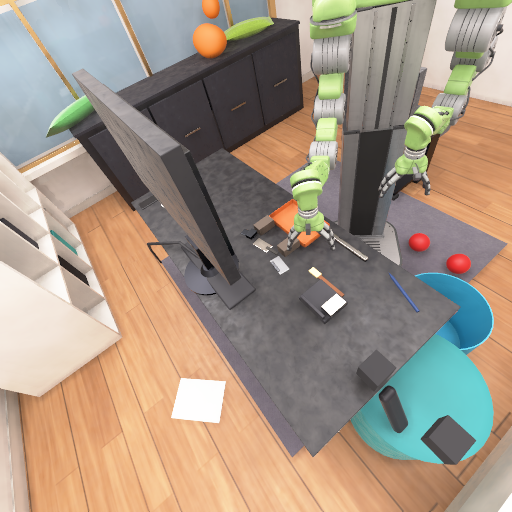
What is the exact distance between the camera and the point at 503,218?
1955 millimetres

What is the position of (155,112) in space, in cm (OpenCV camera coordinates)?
(-89.1, -127.2, 243.1)

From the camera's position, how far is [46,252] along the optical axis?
1.935m

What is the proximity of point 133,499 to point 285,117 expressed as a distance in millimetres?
3658

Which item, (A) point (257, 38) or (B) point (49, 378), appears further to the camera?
(A) point (257, 38)

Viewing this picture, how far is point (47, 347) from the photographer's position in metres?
1.668

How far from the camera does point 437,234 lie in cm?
196.5

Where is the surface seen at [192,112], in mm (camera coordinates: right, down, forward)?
(-607, -1372, 2623)

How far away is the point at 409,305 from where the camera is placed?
3.245ft

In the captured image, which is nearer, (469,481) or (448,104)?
(448,104)

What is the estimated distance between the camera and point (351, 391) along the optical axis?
86.7 centimetres

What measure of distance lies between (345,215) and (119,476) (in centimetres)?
194.5

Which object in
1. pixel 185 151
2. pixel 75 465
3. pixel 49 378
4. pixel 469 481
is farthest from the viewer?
pixel 49 378

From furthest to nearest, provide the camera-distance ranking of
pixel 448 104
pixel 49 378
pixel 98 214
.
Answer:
pixel 98 214 → pixel 49 378 → pixel 448 104

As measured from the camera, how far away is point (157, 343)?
1922 millimetres

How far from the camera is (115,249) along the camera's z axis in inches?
101.75

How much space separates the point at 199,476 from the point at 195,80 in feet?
9.699

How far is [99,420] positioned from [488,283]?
2.558 metres

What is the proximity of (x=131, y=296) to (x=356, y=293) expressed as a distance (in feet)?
5.973

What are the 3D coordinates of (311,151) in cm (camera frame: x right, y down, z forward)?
(19.3, -36.4, 95.6)

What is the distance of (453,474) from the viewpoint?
4.073ft

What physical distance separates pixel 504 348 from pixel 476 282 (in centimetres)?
41.3

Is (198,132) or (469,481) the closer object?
(469,481)
